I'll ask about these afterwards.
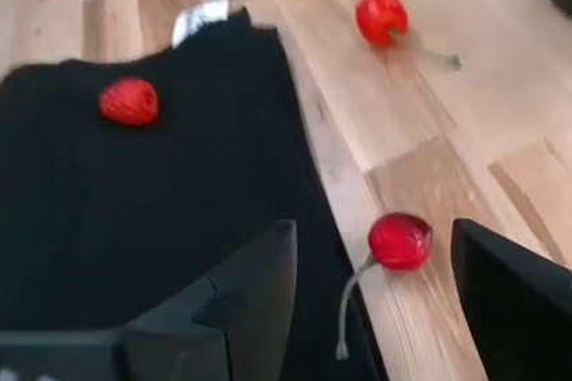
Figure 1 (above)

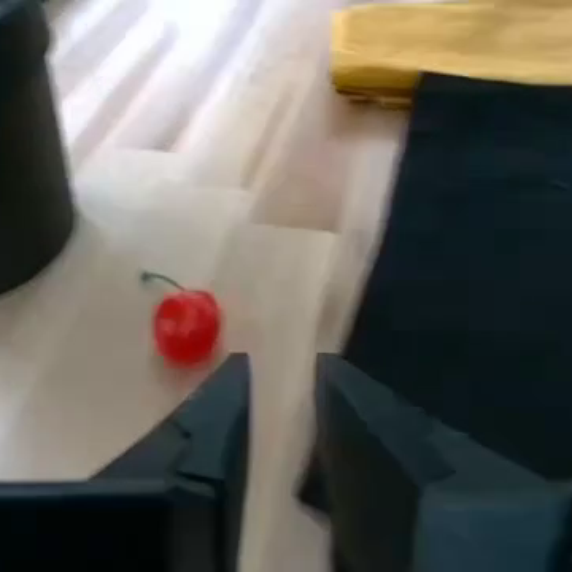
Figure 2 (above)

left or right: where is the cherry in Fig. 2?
Left
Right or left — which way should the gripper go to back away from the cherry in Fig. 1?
Left
